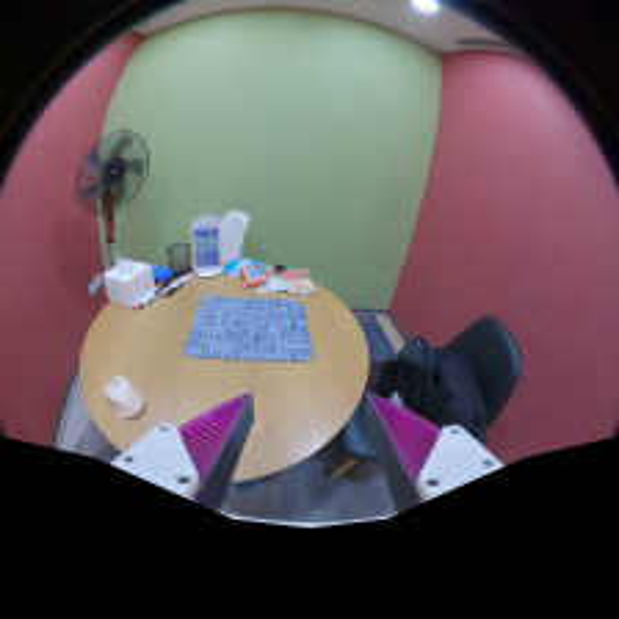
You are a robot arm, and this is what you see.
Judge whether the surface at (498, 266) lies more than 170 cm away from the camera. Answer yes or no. No
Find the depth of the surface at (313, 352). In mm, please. About 562 mm
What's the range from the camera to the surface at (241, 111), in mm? About 1024 mm
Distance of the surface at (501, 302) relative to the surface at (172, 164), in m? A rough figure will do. About 2.04 m
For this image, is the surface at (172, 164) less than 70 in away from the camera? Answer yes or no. Yes
